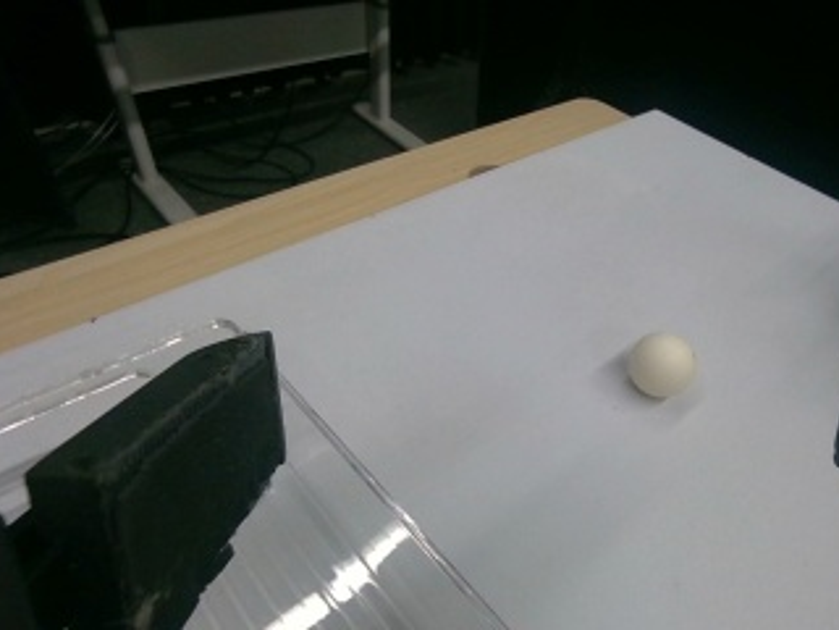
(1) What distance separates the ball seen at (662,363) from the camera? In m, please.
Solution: 0.34 meters
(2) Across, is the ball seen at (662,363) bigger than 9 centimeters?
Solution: no
